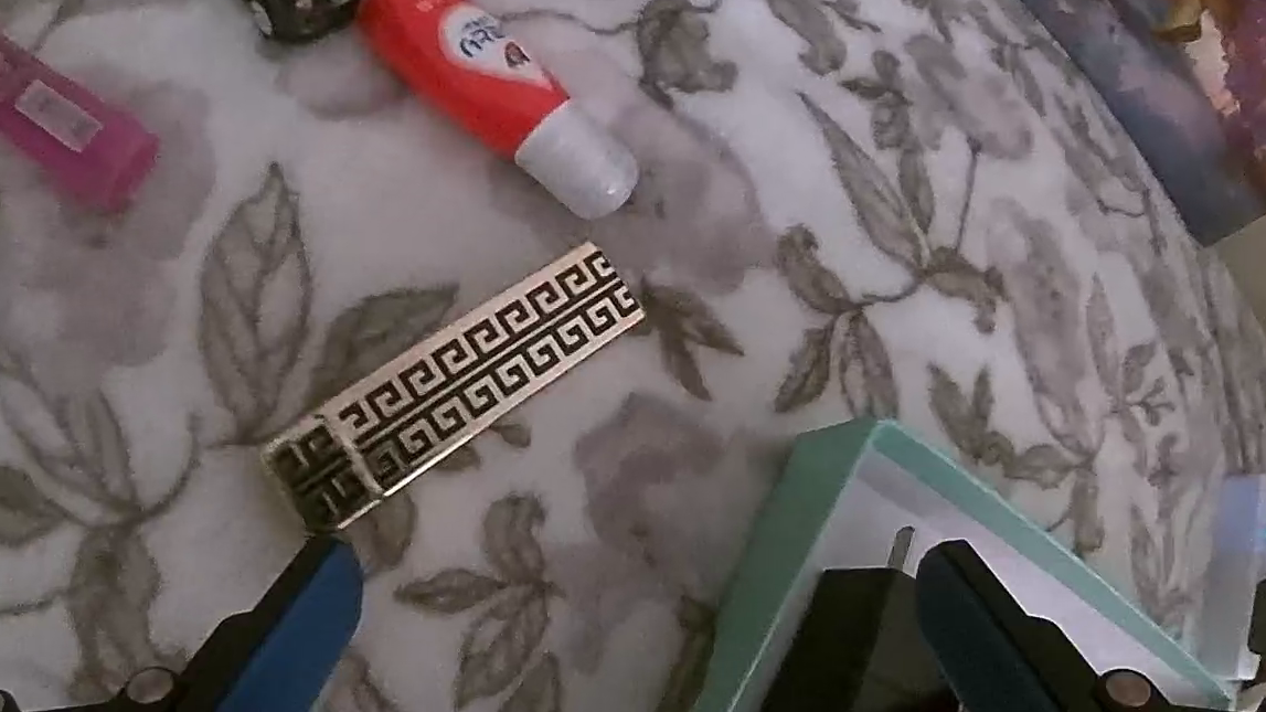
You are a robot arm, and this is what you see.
**Question:** To get the lighter sliding toward the black plug, which side of it do I hit, right or left, camera view?
**Answer:** Left.

**Question:** From the camera's viewpoint, on which side of the black plug is the lighter not located: right or left?
**Answer:** Right.

